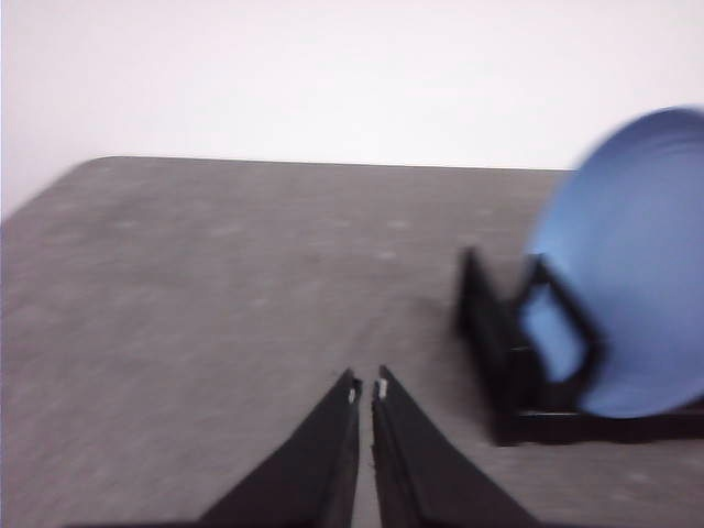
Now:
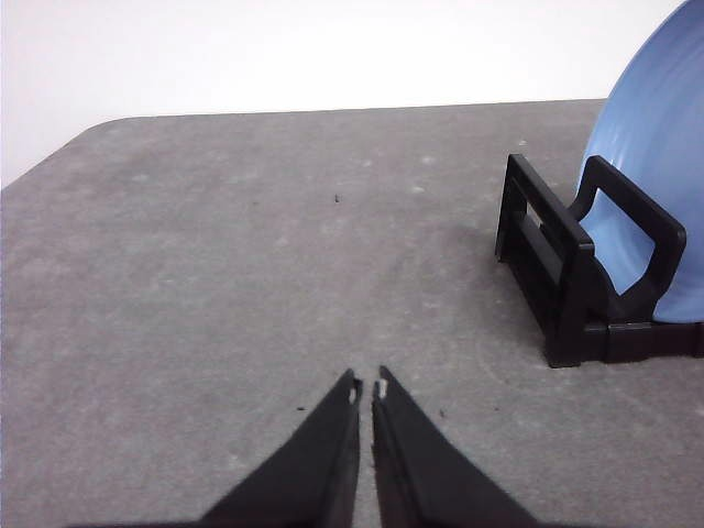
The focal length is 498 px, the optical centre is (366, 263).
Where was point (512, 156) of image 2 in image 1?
[469, 249]
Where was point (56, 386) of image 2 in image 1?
[46, 440]
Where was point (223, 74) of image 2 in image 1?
[213, 123]
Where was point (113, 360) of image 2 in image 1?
[100, 416]
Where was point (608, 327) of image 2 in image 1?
[542, 414]
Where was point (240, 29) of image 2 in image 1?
[232, 85]
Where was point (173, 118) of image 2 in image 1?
[160, 160]
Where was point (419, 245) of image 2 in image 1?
[386, 314]
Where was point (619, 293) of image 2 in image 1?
[554, 377]
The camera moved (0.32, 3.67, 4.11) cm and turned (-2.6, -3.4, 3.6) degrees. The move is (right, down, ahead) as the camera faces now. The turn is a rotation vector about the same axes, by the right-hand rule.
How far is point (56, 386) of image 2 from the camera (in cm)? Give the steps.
In image 1: (46, 440)
Lens distortion: small
Corrected for the turn = (46, 440) rotated by (2.6, 3.4, -3.6) degrees = (101, 427)
Disparity in x = 101 - 56 = 45 px
Pixels from centre = 101 - 366 = -265 px
Depth = (focal length * move right - pixels from centre * move ahead) / disparity = (498 * 0.32 - (-265) * 4.11) / 45 = (159.36 - (-1089.15)) / 45 = 1248.51 / 45 = 27.7 cm
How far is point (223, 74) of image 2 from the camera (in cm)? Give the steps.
In image 1: (213, 123)
Lens distortion: small
Corrected for the turn = (213, 123) rotated by (2.6, 3.4, -3.6) degrees = (234, 110)
Disparity in y = 110 - 74 = 36 px
Pixels from centre = 110 - 263 = -153 px
Depth = (focal length * move down - pixels from centre * move ahead) / disparity = (498 * 3.67 - (-153) * 4.11) / 36 = (1827.66 - (-628.83)) / 36 = 2456.49 / 36 = 68.2 cm
